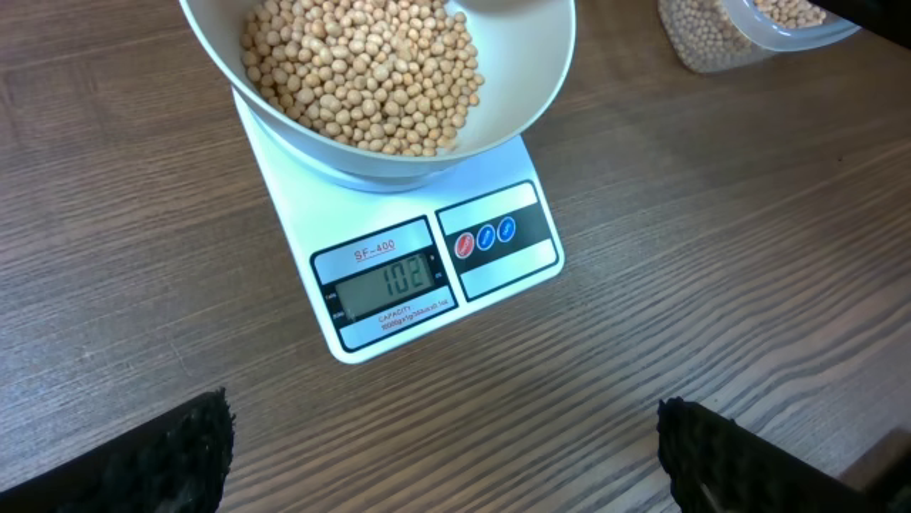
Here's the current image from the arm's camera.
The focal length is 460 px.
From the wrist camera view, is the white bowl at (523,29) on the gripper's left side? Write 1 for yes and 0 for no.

0

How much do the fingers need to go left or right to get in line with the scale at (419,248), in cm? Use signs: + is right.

-2.1

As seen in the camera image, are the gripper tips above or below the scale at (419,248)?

below

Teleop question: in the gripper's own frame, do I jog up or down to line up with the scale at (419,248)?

down

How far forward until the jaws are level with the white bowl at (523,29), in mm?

200

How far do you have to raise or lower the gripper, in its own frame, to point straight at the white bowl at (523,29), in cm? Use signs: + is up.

7.4

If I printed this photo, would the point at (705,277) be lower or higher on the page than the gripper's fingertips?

higher

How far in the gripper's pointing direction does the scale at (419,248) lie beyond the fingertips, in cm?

16.3

